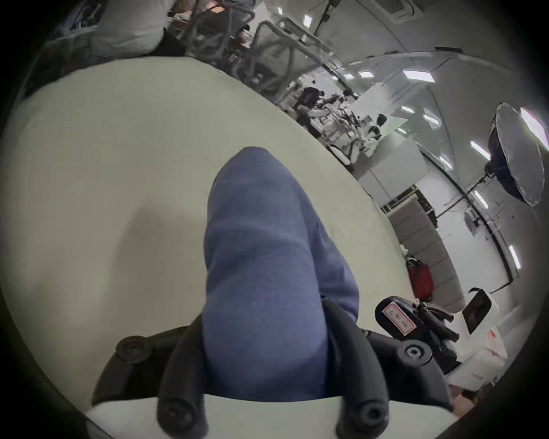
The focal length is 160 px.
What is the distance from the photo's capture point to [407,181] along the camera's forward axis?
2.75 metres

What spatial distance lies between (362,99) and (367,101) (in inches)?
6.81

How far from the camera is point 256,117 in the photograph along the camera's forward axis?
0.47 metres

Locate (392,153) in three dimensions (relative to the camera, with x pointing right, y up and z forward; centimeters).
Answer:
(234.1, 133.6, 253.0)

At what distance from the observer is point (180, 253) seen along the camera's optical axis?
13.0 centimetres

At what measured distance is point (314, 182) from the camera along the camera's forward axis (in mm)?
439

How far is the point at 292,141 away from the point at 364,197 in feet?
2.12

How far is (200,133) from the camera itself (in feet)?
0.78

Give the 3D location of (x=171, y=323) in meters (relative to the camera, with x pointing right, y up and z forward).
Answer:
(-0.080, -0.080, 0.092)

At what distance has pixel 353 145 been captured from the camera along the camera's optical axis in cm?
270.4

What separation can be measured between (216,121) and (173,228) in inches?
10.63

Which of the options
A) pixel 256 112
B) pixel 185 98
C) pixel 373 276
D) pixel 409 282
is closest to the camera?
pixel 185 98

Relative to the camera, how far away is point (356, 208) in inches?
24.33

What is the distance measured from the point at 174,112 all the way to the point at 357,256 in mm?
515

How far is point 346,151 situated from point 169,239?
3.73 metres

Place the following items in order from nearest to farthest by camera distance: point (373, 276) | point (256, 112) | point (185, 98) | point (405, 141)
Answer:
point (185, 98) < point (373, 276) < point (256, 112) < point (405, 141)

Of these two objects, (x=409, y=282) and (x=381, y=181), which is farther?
(x=381, y=181)

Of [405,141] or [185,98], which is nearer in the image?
[185,98]

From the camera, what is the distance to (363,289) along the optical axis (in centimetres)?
31.0

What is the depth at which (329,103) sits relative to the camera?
112.49 inches

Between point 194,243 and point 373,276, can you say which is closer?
point 194,243

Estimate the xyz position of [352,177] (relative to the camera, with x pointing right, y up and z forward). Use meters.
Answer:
(0.552, 0.304, 1.049)

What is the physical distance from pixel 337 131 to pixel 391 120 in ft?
4.78
